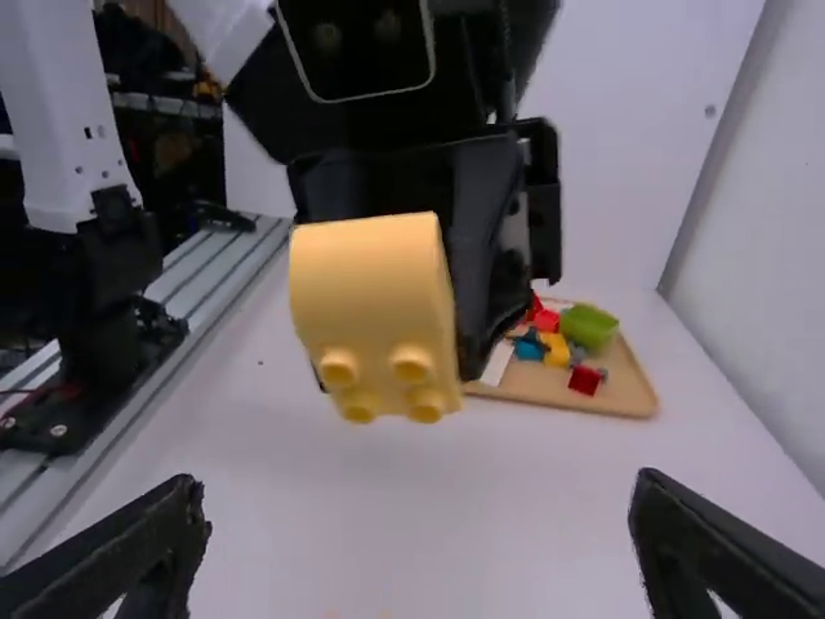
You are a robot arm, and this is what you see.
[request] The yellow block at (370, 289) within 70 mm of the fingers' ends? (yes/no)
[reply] Yes
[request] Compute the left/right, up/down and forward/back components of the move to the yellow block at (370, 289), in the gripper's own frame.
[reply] 10 mm to the left; 33 mm up; 25 mm forward
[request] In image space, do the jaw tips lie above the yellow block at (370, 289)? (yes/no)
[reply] No
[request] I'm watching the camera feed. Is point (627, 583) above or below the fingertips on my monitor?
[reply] Below
